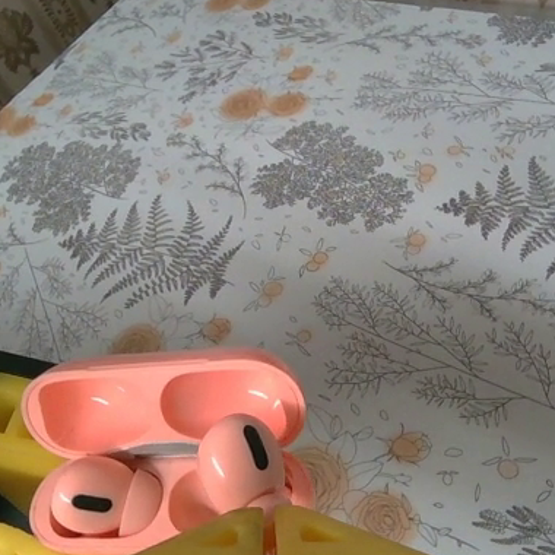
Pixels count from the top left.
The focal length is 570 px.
Which way does the tiny pink earbud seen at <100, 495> need to move, left or right, to be horizontally centred in the photo?
Right

To head to the pink charging case seen at <108, 405>, should the tiny pink earbud move down or up in the image?
Up

Is the tiny pink earbud thinner than 0.03 m across? Reply YES or NO.
YES

